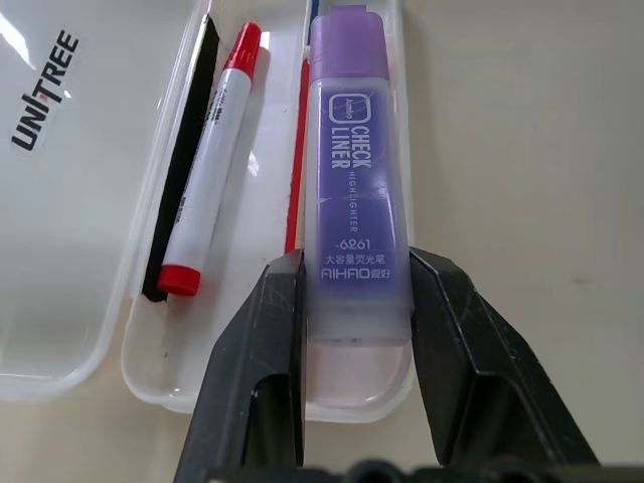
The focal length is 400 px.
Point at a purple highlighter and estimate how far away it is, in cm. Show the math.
Pixel: (358, 191)
Edge pixels: (307, 178), (398, 174)
Span in pixels = sqrt((398 - 307)**2 + (178 - 174)**2) = 91 px
Physical span ~ 2.4 cm
Depth = focal length * physical span / span in pixels = 400 * 2.4 / 91 = 10.5 cm
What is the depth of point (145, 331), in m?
0.131
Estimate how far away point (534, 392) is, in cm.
6.2
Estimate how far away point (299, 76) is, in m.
0.173
